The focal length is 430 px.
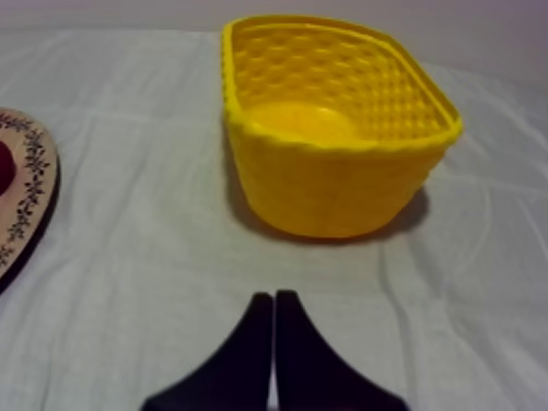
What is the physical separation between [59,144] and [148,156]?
0.335ft

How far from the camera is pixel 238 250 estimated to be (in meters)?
0.329

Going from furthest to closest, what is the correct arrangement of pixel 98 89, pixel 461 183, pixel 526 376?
1. pixel 98 89
2. pixel 461 183
3. pixel 526 376

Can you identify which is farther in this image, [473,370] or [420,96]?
[420,96]

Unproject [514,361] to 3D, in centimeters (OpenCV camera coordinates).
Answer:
(18.5, 12.1, 27.4)

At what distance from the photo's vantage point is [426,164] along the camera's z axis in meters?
0.295

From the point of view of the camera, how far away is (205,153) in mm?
407

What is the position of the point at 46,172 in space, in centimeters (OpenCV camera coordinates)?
(-20.9, -3.1, 34.9)

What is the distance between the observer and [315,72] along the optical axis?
444mm

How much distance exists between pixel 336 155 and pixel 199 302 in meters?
0.139

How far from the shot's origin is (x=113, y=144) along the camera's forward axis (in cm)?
40.4

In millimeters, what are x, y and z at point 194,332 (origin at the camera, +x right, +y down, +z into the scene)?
(-55, 86, 276)

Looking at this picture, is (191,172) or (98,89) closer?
(191,172)

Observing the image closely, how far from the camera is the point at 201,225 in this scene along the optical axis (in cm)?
34.3

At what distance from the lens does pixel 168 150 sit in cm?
40.5

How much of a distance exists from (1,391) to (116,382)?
8.5 cm

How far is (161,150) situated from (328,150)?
20.3cm

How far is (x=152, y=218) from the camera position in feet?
1.124

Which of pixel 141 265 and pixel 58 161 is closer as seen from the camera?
pixel 141 265

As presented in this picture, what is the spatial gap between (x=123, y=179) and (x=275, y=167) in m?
0.165

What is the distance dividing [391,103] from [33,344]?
0.375 meters

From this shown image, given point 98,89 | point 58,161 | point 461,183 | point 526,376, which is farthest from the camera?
point 98,89

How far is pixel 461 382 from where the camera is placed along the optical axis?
26.2cm
